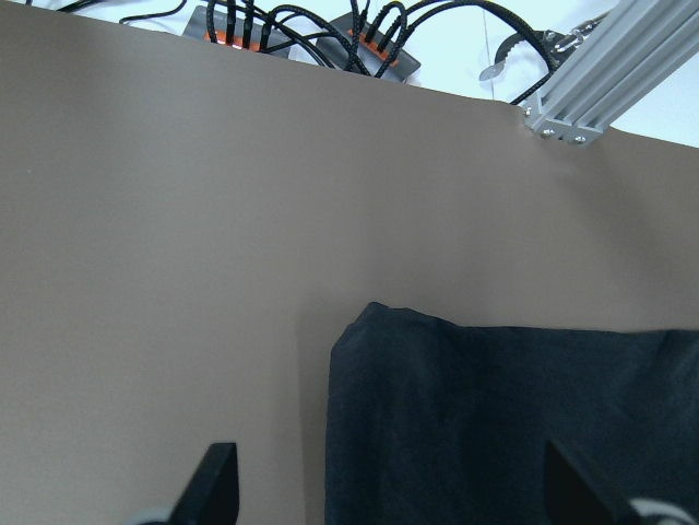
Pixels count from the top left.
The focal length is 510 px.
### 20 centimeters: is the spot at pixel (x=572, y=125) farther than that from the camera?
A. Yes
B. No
A

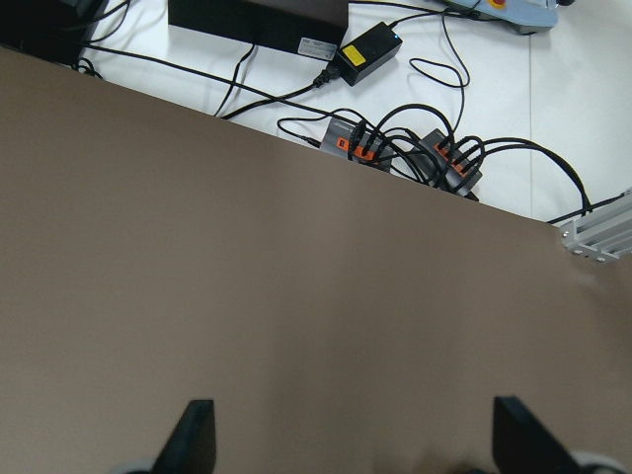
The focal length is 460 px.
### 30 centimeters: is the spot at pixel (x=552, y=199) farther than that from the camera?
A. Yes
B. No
A

